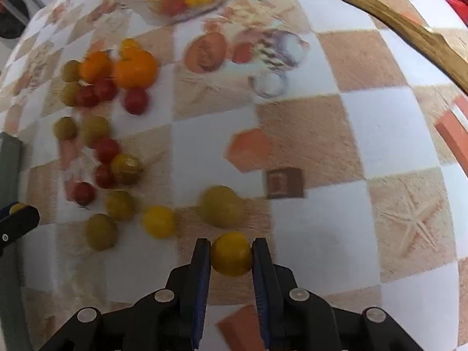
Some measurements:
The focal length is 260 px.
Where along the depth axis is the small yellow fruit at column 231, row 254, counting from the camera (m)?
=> 0.115m
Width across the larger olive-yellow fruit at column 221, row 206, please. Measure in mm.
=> 29mm
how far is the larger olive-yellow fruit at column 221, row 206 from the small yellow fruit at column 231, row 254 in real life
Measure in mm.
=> 37mm
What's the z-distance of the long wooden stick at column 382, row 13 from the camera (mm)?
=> 164mm
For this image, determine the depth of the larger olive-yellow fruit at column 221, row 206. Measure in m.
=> 0.146m
